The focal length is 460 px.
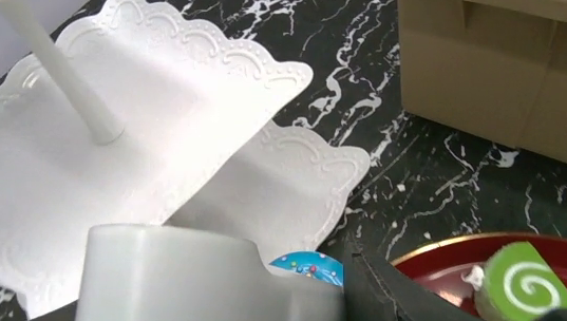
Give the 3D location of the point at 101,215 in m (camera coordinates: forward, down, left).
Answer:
(0.249, 0.030, 0.099)

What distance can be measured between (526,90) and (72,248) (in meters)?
0.31

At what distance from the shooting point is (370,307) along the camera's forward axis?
0.09 metres

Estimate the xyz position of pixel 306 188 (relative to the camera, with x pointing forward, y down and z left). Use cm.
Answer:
(39.0, 2.4, -2.0)

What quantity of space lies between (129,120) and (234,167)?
13.9 cm

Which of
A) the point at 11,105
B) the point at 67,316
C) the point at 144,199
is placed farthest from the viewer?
the point at 11,105

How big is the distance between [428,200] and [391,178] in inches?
1.43

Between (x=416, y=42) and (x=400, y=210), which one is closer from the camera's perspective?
(x=416, y=42)

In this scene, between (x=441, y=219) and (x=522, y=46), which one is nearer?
(x=522, y=46)

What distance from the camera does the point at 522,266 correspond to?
0.939 ft

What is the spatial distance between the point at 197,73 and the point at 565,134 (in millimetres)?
267

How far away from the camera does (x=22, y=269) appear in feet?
0.74

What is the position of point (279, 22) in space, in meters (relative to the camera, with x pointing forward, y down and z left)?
(0.545, -0.159, 0.005)

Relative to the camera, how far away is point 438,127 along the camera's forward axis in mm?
412

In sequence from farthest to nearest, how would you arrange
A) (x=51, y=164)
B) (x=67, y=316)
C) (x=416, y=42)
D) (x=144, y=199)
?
(x=416, y=42) → (x=51, y=164) → (x=144, y=199) → (x=67, y=316)

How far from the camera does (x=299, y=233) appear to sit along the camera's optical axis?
0.36 meters

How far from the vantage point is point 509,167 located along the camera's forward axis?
1.228 ft

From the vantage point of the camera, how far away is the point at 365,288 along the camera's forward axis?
96 mm

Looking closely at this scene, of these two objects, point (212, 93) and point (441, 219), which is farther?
point (441, 219)

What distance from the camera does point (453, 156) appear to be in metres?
0.39

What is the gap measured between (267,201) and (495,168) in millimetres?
193

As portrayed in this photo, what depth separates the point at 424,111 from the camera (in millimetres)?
401

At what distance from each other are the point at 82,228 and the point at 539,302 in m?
0.27
